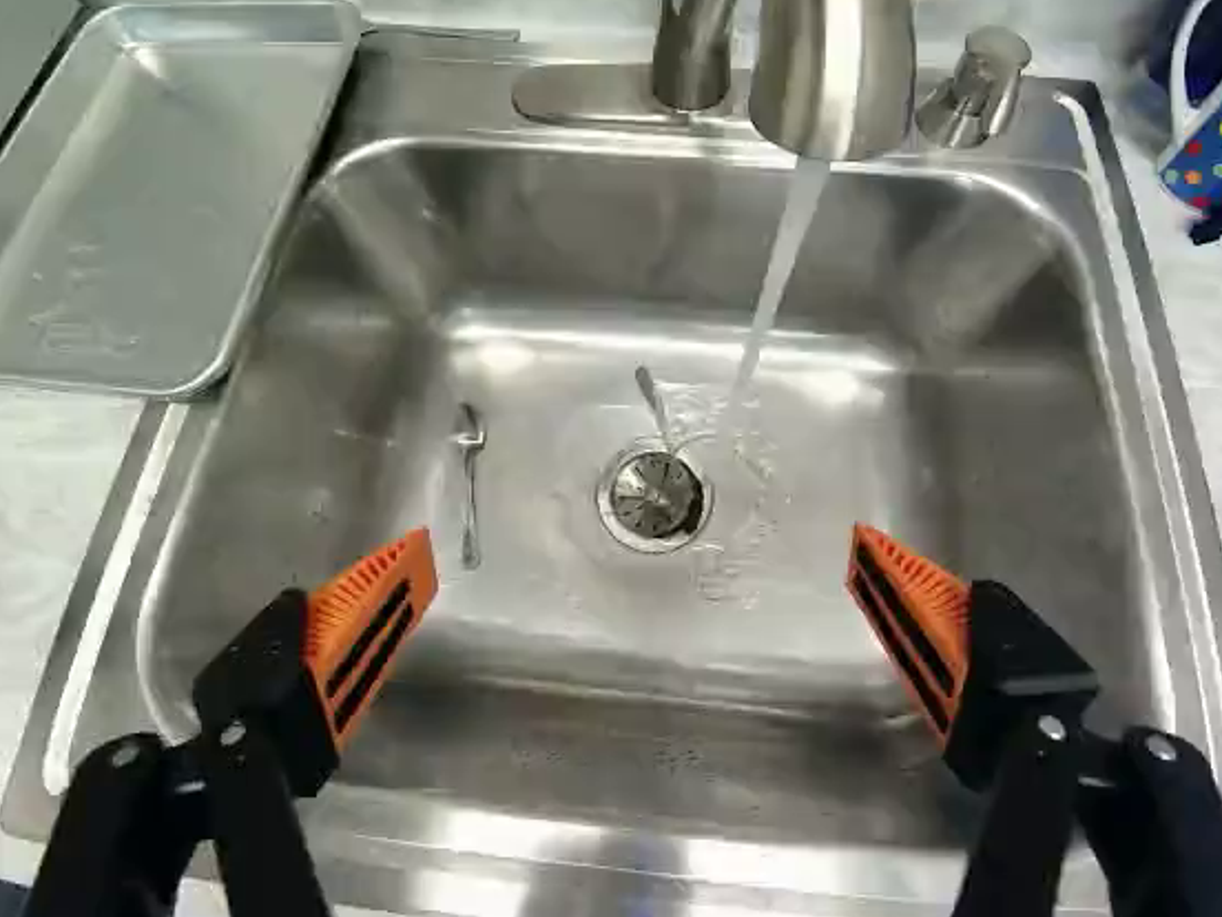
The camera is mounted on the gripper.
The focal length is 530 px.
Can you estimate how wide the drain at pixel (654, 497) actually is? To grasp the drain at pixel (654, 497), the gripper must open about 10.3 cm.
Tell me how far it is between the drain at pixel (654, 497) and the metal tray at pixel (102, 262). Between the drain at pixel (654, 497) and the metal tray at pixel (102, 262), the distance is 45.4 cm.
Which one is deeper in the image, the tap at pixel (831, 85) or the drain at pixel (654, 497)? Depth comparison of the drain at pixel (654, 497) and the tap at pixel (831, 85): the farther is the drain.
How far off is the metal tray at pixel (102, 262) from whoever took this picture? Relative to the camera, the metal tray at pixel (102, 262) sits at a depth of 34.9 cm.
